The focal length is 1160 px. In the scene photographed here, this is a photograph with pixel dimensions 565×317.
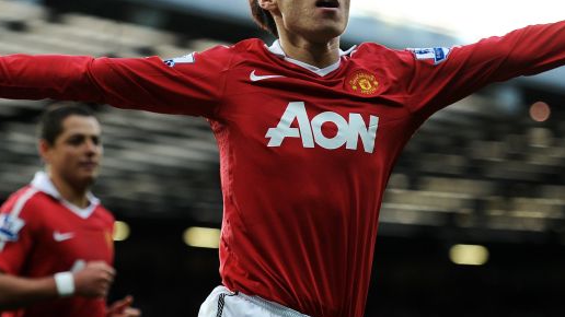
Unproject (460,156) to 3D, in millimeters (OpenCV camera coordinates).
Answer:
(3887, -36, 25350)

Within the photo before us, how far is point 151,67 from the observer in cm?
392

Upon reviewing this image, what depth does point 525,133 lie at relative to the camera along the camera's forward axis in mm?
22640

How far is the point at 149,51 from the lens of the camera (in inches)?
683

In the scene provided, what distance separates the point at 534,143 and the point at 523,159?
5.75 ft

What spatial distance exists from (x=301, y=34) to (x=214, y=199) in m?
25.8

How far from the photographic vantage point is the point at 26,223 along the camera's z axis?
5536 millimetres

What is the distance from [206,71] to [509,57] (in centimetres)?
105

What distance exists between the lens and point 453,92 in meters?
4.12

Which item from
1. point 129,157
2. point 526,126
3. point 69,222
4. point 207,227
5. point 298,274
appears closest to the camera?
point 298,274

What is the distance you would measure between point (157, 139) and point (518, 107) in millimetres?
7674

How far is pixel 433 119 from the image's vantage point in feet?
71.2

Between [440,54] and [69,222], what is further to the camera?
[69,222]

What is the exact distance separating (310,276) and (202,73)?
2.55 feet

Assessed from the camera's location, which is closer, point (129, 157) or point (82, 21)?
point (82, 21)

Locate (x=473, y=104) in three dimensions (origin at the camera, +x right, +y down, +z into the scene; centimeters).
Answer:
(338, -96, 2055)

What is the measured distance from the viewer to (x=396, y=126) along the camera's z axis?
13.2 feet

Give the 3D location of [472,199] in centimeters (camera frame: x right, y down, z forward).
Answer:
(502, 108, 3066)

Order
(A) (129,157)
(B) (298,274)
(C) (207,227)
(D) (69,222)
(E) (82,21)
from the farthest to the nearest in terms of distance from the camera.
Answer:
1. (C) (207,227)
2. (A) (129,157)
3. (E) (82,21)
4. (D) (69,222)
5. (B) (298,274)

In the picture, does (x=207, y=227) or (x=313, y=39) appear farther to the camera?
(x=207, y=227)

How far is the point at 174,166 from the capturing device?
2638 cm

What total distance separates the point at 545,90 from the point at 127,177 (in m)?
12.1

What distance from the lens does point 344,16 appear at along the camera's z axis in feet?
13.3
